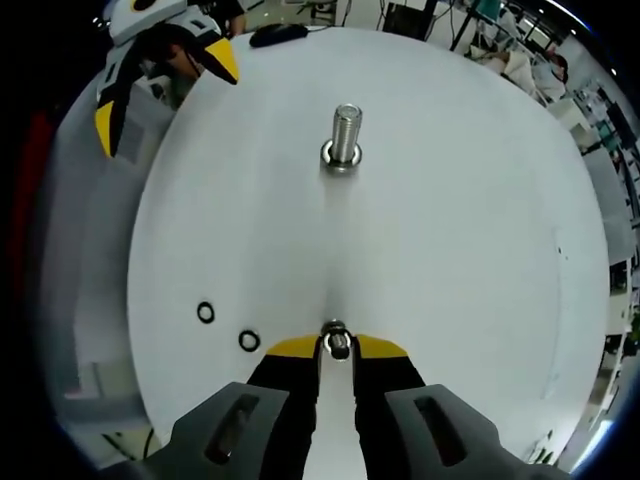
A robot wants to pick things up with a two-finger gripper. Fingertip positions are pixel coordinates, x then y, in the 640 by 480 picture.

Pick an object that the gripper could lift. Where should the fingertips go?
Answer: [[318, 137], [370, 144]]

